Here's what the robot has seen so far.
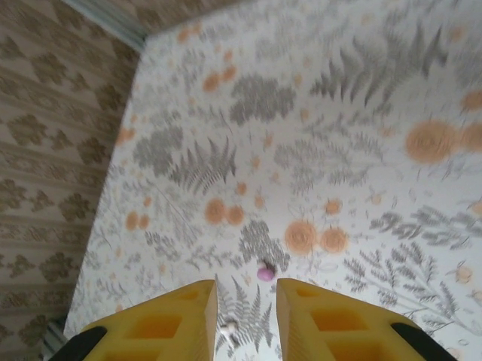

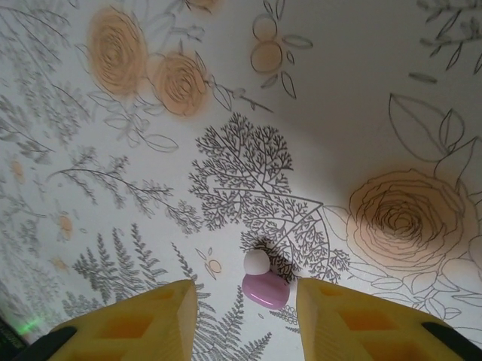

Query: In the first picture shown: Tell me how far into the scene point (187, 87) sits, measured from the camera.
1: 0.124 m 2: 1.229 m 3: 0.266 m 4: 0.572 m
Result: 4
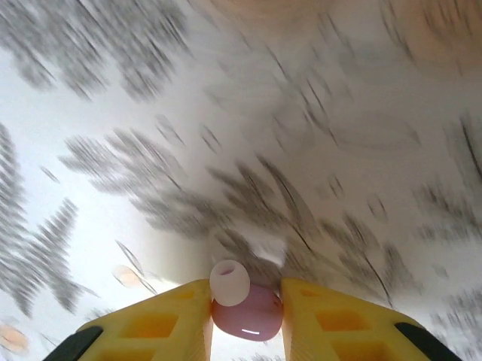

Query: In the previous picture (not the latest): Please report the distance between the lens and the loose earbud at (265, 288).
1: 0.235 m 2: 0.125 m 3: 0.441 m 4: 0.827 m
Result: 2
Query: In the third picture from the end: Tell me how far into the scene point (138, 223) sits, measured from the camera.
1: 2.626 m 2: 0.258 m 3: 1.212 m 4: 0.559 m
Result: 4
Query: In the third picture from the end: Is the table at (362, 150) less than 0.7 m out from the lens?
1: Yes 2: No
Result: 1
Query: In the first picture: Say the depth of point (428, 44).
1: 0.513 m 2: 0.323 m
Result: 2
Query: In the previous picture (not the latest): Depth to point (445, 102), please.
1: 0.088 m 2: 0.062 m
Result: 1
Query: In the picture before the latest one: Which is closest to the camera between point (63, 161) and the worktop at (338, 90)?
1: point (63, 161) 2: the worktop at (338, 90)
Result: 2
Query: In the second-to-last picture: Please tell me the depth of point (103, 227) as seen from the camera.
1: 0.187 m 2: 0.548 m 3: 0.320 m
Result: 1
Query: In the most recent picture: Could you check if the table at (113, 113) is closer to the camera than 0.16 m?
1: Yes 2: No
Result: 1
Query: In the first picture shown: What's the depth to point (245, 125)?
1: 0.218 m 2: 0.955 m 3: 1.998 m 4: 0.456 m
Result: 4
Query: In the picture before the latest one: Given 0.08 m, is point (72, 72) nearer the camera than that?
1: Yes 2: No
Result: 2
